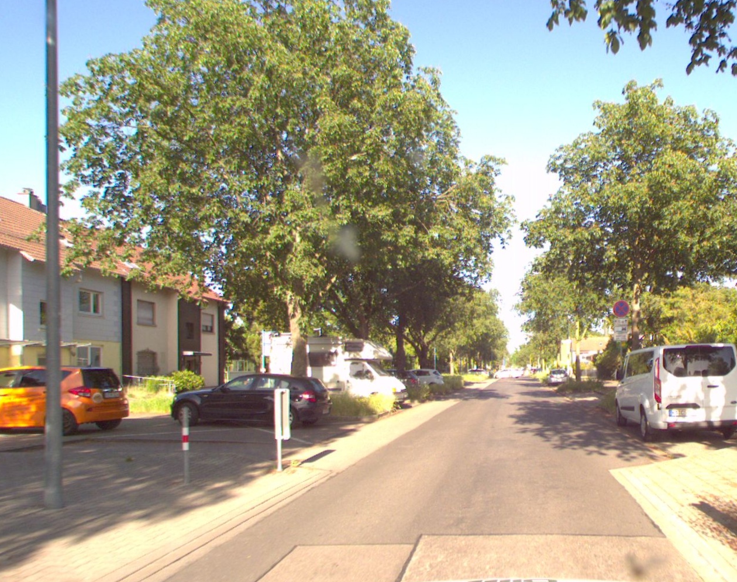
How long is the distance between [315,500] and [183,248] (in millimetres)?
13222

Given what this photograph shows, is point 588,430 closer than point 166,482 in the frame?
No

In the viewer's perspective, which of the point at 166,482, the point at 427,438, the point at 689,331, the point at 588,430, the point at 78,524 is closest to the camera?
the point at 78,524

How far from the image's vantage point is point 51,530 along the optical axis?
620 centimetres

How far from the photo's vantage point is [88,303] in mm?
35407

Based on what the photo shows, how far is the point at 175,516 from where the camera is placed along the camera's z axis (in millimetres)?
6500

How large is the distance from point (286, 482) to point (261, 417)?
7583 millimetres

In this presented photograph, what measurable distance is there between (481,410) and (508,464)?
1207cm

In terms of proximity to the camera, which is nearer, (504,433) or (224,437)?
(504,433)

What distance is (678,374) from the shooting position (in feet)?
33.0

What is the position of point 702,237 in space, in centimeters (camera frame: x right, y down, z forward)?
(1098, -187, 1705)

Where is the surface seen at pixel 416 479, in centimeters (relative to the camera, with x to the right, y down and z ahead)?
(68, 256, 765)

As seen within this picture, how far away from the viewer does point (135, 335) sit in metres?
36.4

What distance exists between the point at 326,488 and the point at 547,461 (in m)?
3.58

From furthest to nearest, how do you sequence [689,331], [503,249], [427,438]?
[689,331], [503,249], [427,438]

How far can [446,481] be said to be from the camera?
750 centimetres

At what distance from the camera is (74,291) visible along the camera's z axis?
105 feet

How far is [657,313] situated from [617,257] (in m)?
23.5

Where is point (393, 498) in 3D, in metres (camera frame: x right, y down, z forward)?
(0.33, 2.44, 6.63)

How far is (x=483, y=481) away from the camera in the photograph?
24.1 feet

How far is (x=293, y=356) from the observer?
66.8 feet

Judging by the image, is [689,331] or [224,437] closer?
[224,437]

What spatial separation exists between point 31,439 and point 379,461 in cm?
875
